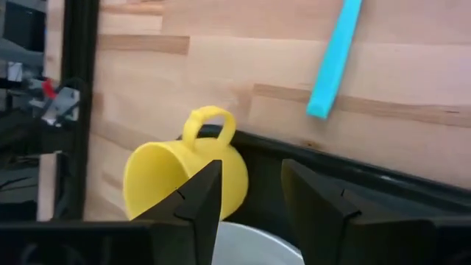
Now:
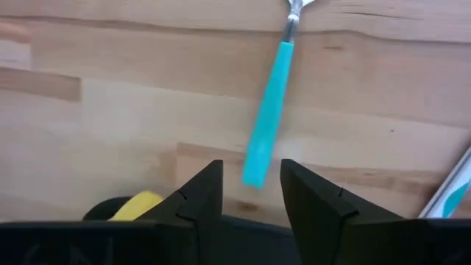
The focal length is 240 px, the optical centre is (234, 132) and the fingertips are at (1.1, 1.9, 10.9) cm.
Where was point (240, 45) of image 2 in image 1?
out of view
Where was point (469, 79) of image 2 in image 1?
out of view
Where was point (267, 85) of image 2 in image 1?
[336, 27]
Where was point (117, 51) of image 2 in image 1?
[219, 11]
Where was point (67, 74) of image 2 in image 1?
[182, 35]
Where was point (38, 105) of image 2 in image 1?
[160, 60]
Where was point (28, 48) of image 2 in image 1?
[161, 19]
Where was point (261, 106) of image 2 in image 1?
[329, 46]
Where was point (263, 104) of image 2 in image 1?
[331, 45]
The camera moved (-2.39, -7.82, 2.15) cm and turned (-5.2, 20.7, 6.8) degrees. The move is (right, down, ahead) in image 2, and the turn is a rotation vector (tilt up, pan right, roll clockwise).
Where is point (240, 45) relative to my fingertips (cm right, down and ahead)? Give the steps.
Match in image 1: out of view, so can't triangulate
Depth by eye ≈ 18.4 cm
Right of the camera = (x − centre x) × depth / focal length = (240 − 234) × 18.4 / 240 = 0.5 cm
Down from the camera = (y − centre y) × depth / focal length = (45 − 132) × 18.4 / 240 = -6.7 cm
Offset = (right, down, depth) − fingertips = (0.5, -6.7, 18.4) − (1.1, 1.9, 10.9) = (-0.6, -8.6, 7.5) cm
Between the fingers? no
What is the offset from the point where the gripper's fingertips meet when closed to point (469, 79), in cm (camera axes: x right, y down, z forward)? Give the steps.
Match in image 1: out of view, so can't triangulate
Depth by eye ≈ 15.8 cm
Right of the camera ≈ 15.7 cm
Down from the camera ≈ -3.5 cm
Offset = (right, down, depth) − fingertips = (15.7, -3.5, 15.8) − (1.1, 1.9, 10.9) = (14.6, -5.4, 4.9) cm
Between the fingers? no
